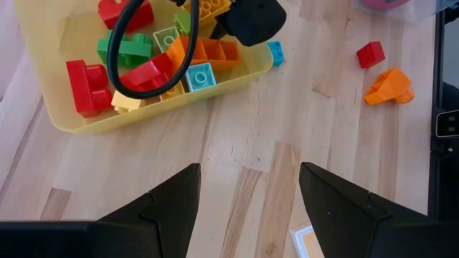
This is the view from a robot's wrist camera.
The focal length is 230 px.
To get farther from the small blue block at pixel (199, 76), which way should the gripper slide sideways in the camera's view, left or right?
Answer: right
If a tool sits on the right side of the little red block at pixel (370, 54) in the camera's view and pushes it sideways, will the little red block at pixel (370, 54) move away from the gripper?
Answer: no
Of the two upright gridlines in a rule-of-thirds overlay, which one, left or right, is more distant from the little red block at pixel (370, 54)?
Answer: left
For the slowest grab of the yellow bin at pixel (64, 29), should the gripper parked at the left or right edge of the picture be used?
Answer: right
